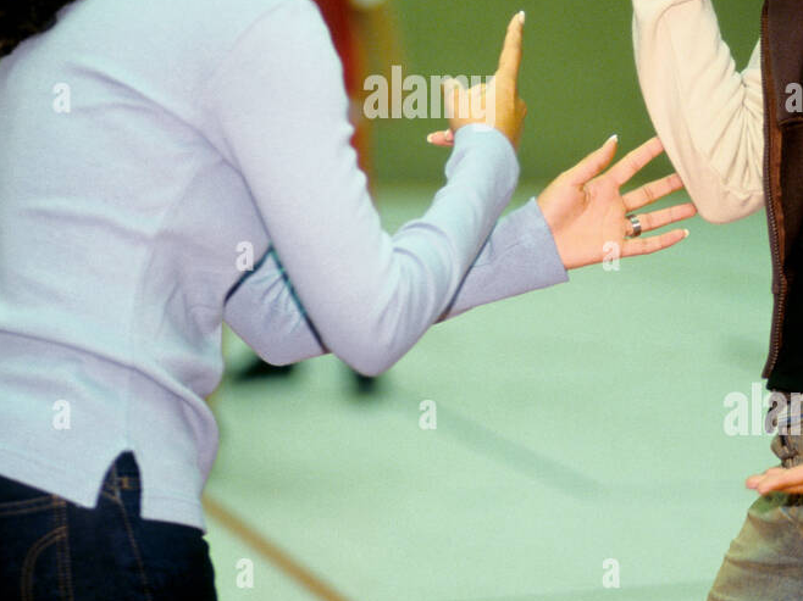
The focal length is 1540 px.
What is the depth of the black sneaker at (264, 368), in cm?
518.4
